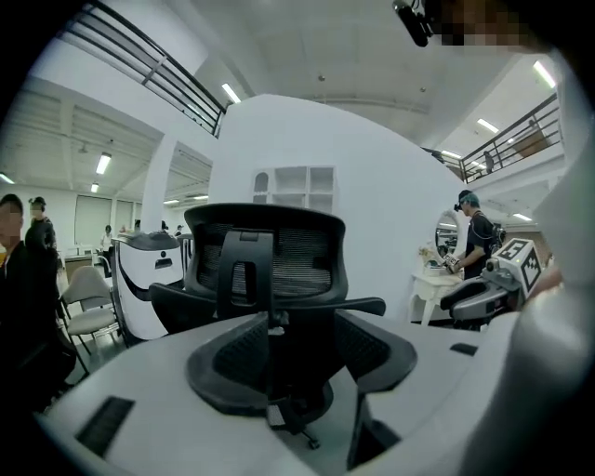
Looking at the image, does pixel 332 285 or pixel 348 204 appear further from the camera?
pixel 348 204

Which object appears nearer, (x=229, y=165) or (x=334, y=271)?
(x=334, y=271)

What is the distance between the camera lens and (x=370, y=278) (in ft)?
4.930

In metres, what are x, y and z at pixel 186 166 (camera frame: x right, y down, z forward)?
(-2.597, -1.659, 2.505)

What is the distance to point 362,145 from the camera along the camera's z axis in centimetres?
148.9

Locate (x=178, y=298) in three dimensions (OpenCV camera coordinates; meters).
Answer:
(-0.206, 0.104, 0.185)

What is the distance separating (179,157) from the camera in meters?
2.073

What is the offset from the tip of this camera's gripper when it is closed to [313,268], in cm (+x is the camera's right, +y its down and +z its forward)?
(1.8, -0.2, 13.0)

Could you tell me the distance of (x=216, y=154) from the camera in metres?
2.059

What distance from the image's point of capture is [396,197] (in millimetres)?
1421

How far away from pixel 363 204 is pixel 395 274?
0.909 m

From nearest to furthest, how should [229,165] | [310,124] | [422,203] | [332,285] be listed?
[332,285] → [422,203] → [310,124] → [229,165]

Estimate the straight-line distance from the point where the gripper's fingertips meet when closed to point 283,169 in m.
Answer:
1.700

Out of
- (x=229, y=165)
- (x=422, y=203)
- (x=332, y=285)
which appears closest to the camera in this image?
(x=332, y=285)

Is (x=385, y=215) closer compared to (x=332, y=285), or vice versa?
(x=332, y=285)

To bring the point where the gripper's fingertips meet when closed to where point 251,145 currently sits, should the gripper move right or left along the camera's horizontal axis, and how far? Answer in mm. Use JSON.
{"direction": "left", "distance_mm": 724}

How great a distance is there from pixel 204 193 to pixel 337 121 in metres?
4.510

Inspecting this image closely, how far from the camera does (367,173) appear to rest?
4.853ft

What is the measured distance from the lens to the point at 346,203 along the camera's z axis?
153.5cm

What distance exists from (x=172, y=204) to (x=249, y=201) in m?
5.721

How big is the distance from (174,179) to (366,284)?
512.6cm

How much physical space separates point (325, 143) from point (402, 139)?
1070 millimetres

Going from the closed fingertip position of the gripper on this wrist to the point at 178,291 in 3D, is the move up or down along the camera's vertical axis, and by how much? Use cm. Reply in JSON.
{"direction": "down", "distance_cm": 3.9}

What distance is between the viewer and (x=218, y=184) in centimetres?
200.9

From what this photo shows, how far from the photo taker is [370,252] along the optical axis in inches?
58.89

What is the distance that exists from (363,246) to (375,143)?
4.377 ft

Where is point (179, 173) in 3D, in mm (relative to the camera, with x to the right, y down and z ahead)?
(-3039, -1669, 2742)
